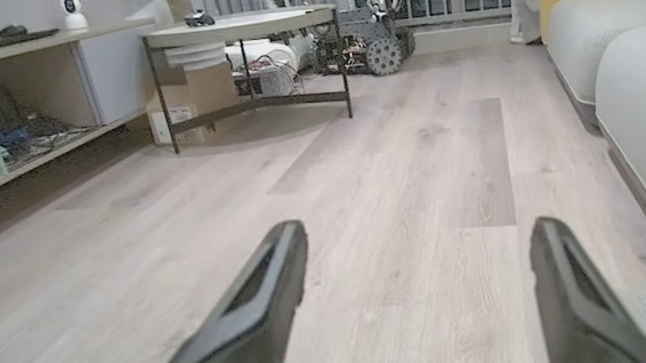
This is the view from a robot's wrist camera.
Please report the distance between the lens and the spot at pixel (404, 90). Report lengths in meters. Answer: 2.68 metres
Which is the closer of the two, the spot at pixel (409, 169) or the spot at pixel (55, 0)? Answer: the spot at pixel (409, 169)
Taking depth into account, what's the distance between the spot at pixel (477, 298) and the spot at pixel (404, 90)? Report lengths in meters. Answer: 1.77 metres
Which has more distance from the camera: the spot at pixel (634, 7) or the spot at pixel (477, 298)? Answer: the spot at pixel (634, 7)
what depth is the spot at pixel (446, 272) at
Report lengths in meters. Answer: 1.14 metres
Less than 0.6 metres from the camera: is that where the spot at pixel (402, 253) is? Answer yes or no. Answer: no
